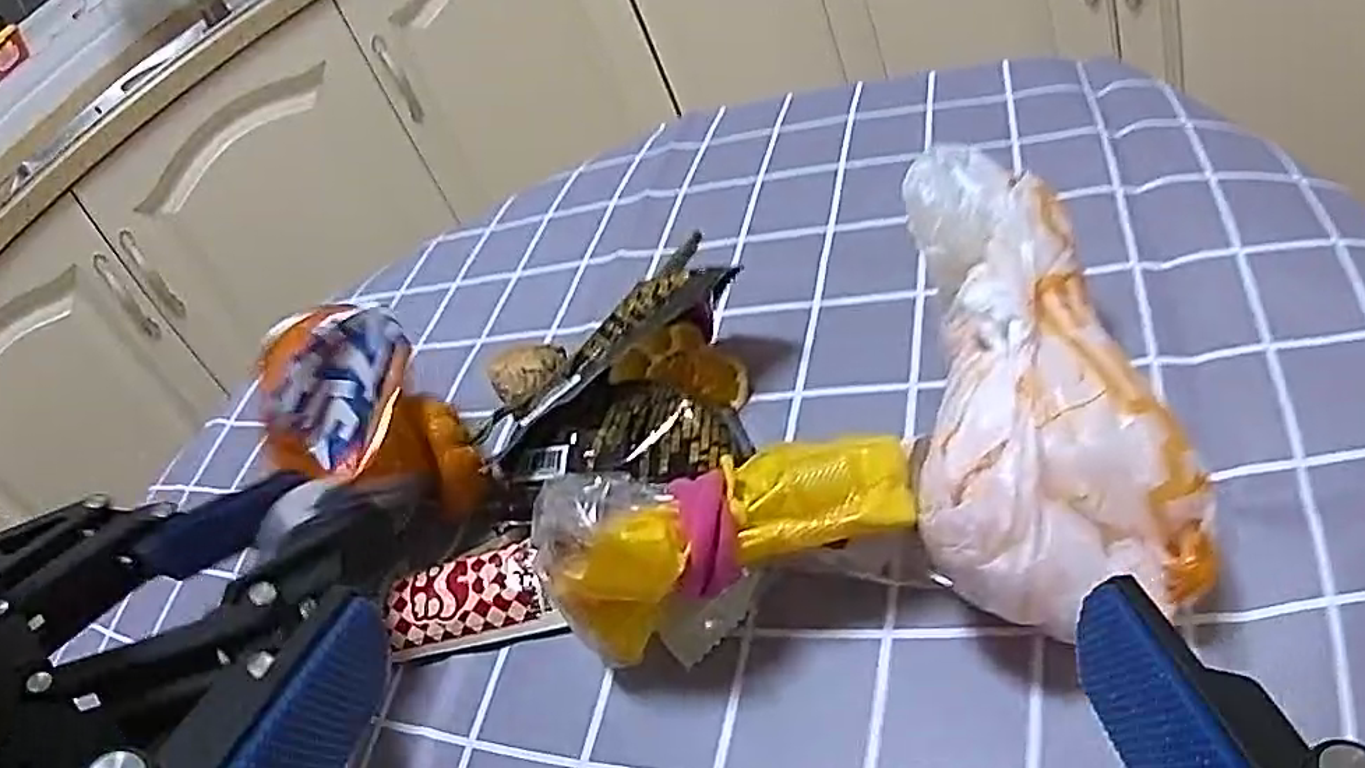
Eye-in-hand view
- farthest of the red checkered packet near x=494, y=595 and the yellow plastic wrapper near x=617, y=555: The red checkered packet
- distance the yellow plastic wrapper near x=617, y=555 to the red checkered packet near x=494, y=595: 65 millimetres
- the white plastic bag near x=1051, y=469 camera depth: 151 millimetres
